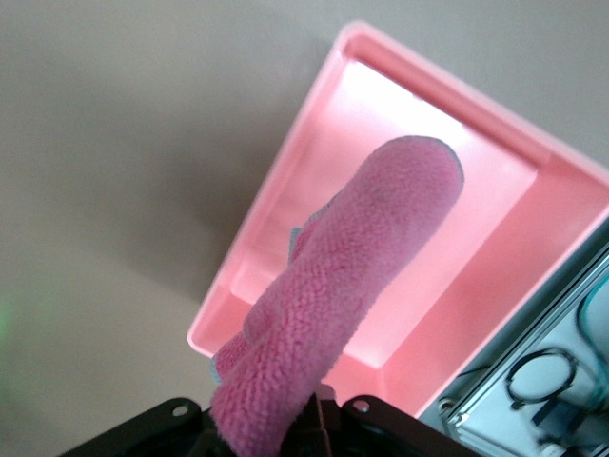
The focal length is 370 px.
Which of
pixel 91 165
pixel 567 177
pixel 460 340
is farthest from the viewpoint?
pixel 91 165

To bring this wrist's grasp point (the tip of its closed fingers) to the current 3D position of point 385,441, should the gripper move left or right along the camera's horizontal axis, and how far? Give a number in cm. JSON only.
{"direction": "right", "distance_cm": 3.1}

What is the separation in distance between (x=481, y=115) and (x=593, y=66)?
0.347ft

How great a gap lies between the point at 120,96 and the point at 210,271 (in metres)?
0.21

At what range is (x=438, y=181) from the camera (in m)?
0.15

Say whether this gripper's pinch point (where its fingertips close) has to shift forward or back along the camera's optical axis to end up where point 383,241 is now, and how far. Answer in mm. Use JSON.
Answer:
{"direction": "back", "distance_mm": 22}

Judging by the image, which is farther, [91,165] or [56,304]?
[56,304]

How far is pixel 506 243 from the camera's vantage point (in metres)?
0.37

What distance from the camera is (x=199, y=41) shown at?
1.166 ft

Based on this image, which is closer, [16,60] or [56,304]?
[16,60]

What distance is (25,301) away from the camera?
1.603ft

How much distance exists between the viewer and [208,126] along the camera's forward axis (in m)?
0.38

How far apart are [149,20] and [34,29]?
121 millimetres

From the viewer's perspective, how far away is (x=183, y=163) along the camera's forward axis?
0.40m

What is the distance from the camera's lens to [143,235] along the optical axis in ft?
1.43

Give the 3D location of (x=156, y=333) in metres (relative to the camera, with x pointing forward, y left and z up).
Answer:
(0.485, 0.199, -0.137)

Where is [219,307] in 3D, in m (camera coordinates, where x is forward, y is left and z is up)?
(0.413, 0.098, -0.086)

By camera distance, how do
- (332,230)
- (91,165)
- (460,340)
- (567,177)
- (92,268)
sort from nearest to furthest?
(332,230) < (567,177) < (460,340) < (91,165) < (92,268)

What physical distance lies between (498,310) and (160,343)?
0.41 m

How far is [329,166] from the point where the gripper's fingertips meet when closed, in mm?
253

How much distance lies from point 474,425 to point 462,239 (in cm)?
24.7

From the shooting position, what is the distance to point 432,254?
0.41 metres

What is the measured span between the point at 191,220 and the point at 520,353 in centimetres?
40.4

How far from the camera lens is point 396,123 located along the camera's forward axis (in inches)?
14.18

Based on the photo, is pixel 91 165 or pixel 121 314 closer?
pixel 91 165

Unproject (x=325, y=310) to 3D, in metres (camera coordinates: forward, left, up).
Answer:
(0.136, -0.007, -0.030)

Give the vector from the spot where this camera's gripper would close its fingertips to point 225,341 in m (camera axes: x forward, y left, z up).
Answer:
(0.217, 0.073, -0.056)
